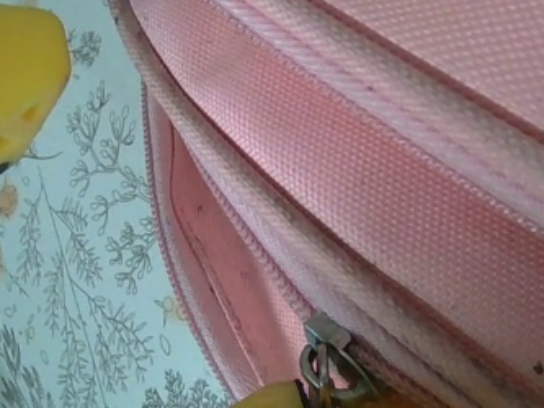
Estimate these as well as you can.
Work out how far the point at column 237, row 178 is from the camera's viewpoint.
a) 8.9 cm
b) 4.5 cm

a

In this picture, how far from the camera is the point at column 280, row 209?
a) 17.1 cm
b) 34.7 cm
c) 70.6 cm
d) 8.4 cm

d

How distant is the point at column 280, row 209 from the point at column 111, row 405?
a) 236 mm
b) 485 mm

a

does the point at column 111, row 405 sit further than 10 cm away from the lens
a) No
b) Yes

b

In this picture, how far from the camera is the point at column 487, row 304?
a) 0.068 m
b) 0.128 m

a

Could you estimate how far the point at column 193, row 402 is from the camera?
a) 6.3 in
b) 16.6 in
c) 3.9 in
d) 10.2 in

d

